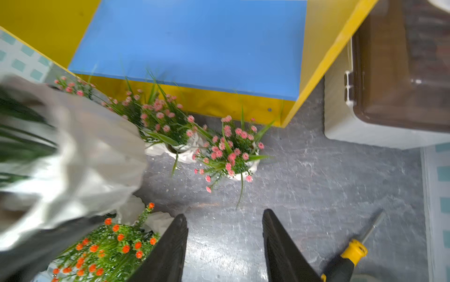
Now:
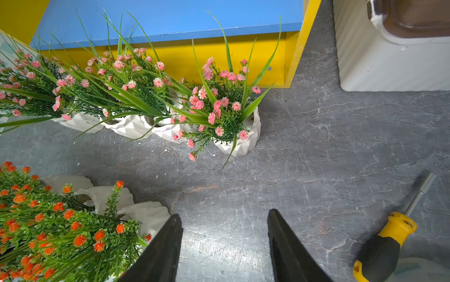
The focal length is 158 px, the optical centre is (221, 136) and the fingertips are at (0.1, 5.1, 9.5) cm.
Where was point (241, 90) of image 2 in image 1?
[251, 145]
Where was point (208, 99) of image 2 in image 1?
[225, 150]
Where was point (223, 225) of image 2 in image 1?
[221, 238]
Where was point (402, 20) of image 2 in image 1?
[364, 111]
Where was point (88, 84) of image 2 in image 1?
[126, 119]
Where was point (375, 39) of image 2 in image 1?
[348, 114]
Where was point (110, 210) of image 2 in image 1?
[139, 223]
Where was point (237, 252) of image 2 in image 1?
[232, 261]
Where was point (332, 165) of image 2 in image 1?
[312, 197]
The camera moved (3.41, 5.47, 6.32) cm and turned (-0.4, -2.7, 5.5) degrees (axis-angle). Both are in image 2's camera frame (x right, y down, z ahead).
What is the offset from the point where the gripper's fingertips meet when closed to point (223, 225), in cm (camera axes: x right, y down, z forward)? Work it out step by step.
Match in image 1: (221, 238)
Lens distortion: small
Without the rotation = (221, 238) rotated by (0.4, 2.7, -5.5) degrees = (238, 236)
Disparity in x = 238 − 223 = 15 px
Pixels from centre = 238 − 221 = 17 px
Depth = (focal length × move right − pixels from centre × move ahead) / disparity = (158 × 3.41 − 17 × 6.32) / 15 = (538.78 − 107.44) / 15 = 431.34 / 15 = 28.8 cm
Right of the camera ≈ 0.4 cm
Down from the camera ≈ 15.2 cm
Offset = (right, down, depth) − fingertips = (0.4, 15.2, 28.8) − (0.1, 5.1, 9.5) = (0.3, 10.1, 19.3) cm
Would closing now pinch that exact spot? no
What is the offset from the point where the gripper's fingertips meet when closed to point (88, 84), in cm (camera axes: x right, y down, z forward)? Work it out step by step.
Match in image 1: (126, 119)
Lens distortion: small
Without the rotation = (126, 119) rotated by (0.4, 2.7, -5.5) degrees = (135, 127)
Disparity in x = 135 − 88 = 47 px
Pixels from centre = 135 − 221 = -86 px
Depth = (focal length × move right − pixels from centre × move ahead) / disparity = (158 × 3.41 − (-86) × 6.32) / 47 = (538.78 − (-543.52)) / 47 = 1082.3 / 47 = 23.0 cm
Right of the camera ≈ -19.5 cm
Down from the camera ≈ -7.0 cm
Offset = (right, down, depth) − fingertips = (-19.5, -7.0, 23.0) − (0.1, 5.1, 9.5) = (-19.6, -12.1, 13.5) cm
Would closing now pinch that exact spot? no
